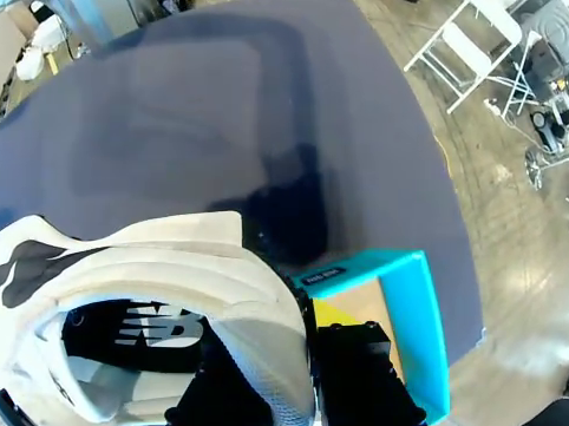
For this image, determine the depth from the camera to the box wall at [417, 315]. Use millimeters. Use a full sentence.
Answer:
From the viewpoint of this photo, the box wall at [417, 315] is 291 millimeters away.
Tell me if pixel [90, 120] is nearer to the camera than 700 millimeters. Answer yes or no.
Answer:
yes
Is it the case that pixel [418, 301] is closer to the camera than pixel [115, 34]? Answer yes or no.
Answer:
yes
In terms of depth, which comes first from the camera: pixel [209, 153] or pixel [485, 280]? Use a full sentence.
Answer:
Looking at pixel [209, 153] and pixel [485, 280], the camera sits closer to pixel [209, 153].
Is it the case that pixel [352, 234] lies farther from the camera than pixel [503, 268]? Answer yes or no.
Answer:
no
